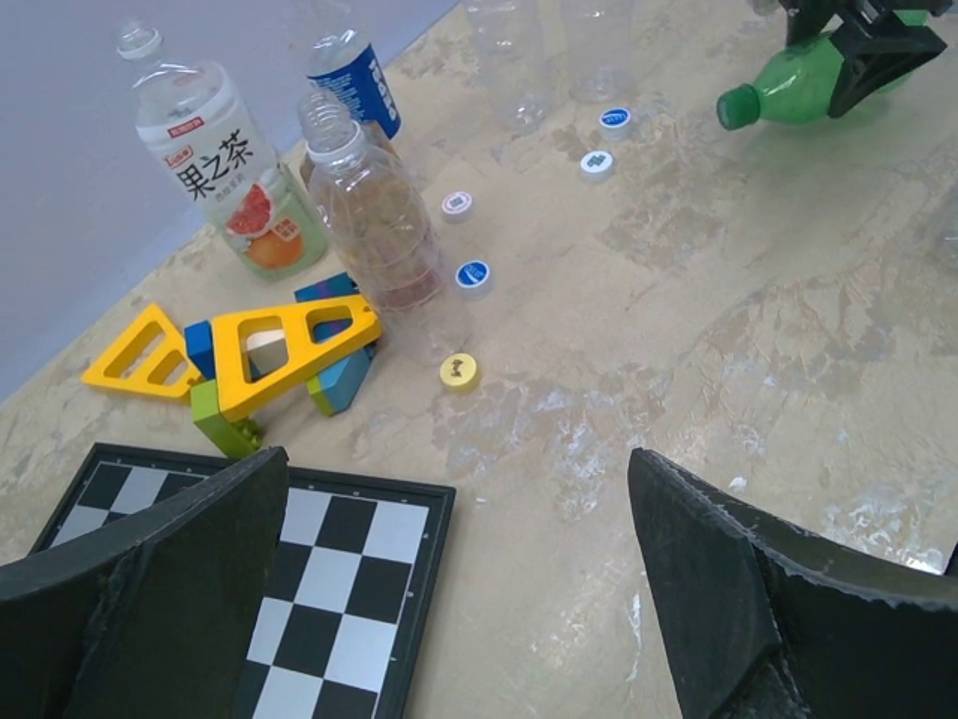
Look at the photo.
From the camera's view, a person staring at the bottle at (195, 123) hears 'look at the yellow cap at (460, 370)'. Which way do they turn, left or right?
Right.
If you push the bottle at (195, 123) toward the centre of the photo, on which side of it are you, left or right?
Left.
